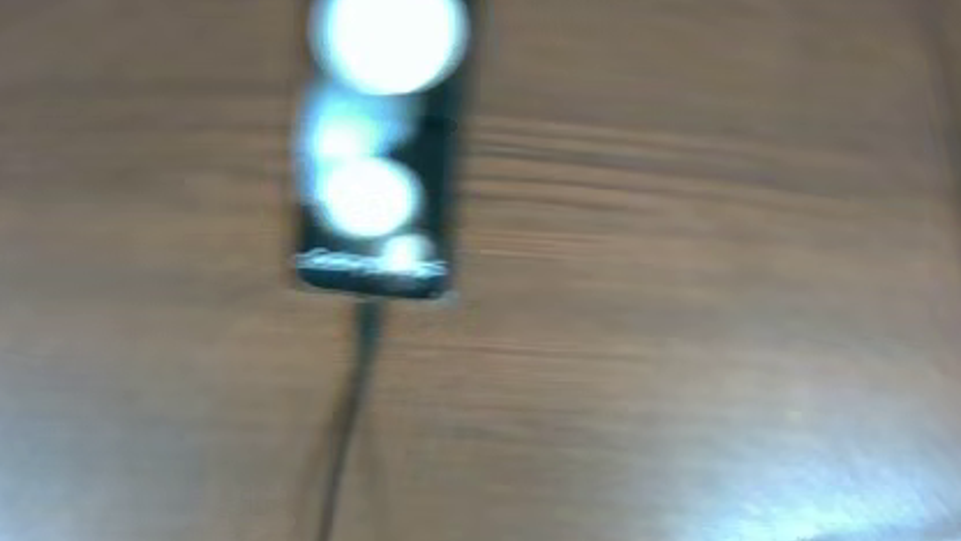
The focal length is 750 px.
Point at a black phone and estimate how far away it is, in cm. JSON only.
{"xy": [391, 17], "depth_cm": 33.7}
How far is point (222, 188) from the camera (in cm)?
34.2
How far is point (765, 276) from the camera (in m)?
0.344
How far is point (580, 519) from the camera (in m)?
0.351
